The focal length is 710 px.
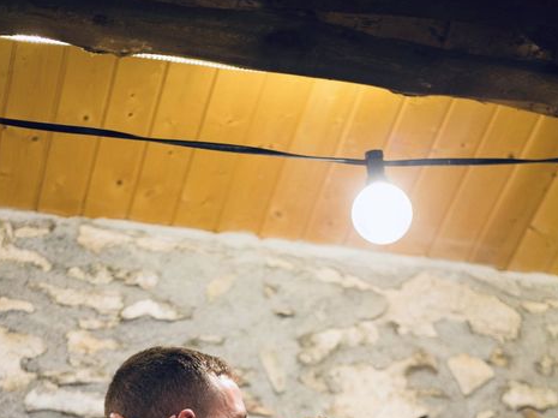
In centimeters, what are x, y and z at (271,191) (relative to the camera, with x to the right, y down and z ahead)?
(-3, -8, 318)

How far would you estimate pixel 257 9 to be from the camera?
230cm

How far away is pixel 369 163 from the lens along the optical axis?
2.48 metres

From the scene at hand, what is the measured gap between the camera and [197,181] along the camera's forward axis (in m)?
3.12

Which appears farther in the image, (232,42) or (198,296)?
(198,296)

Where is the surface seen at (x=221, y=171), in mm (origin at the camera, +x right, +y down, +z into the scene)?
(-252, -165, 3094)

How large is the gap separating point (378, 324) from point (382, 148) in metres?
0.80

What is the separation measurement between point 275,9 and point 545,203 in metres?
1.73

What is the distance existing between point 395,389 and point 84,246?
1.49m

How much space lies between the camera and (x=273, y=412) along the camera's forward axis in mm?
2938

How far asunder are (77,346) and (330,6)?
164 cm

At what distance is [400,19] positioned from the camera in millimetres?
2432

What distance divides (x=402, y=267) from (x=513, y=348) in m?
0.63

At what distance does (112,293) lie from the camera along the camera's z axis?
9.79ft

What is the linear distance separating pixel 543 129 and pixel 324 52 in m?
1.28

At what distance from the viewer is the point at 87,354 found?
2842 millimetres

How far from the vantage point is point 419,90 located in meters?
2.40

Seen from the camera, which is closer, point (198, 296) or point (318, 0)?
point (318, 0)

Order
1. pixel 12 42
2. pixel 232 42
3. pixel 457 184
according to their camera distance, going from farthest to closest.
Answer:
pixel 457 184
pixel 12 42
pixel 232 42

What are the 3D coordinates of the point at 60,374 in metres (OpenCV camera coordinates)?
(-0.86, 0.65, 2.77)

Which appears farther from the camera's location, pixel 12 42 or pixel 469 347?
pixel 469 347

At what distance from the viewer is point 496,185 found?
10.7 ft

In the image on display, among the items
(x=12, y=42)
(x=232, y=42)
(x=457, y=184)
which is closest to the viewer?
(x=232, y=42)
